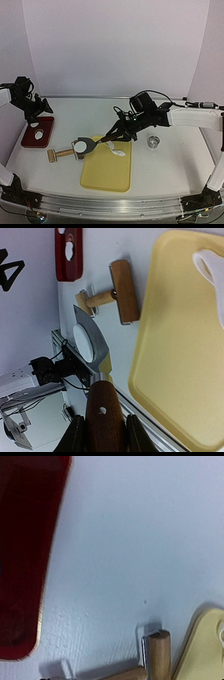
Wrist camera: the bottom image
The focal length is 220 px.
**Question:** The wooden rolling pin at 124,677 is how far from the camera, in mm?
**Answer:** It's roughly 256 millimetres from the lens.

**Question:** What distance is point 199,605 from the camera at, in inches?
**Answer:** Roughly 12.6 inches from the viewpoint.

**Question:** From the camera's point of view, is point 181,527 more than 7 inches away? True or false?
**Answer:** True

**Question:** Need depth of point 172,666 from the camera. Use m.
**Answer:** Its depth is about 0.311 metres.

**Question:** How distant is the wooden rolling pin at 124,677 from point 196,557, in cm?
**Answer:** 19.9 centimetres or so.

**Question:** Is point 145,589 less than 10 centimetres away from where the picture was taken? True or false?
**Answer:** False

